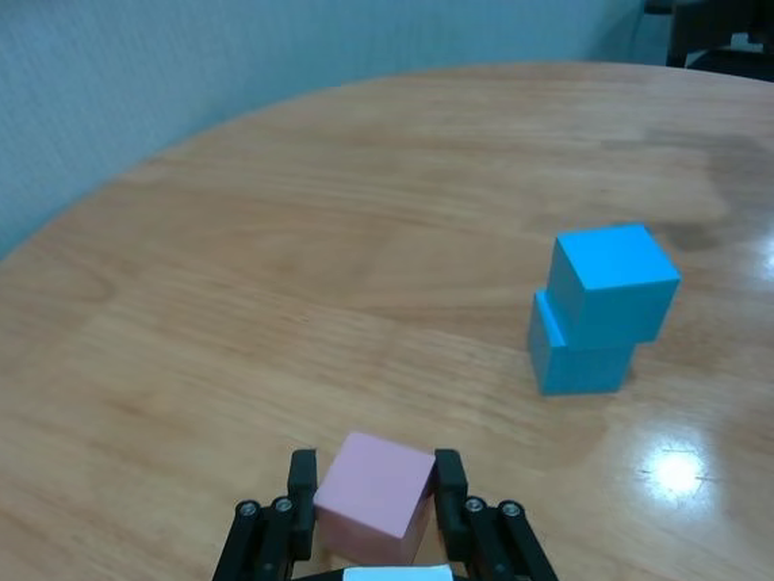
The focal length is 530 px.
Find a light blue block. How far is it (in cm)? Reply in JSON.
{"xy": [613, 278], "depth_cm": 16.9}
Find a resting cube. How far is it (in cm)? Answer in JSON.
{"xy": [372, 495], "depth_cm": 16.3}
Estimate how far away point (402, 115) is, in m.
0.40
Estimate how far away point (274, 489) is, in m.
0.20
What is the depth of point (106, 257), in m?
0.34
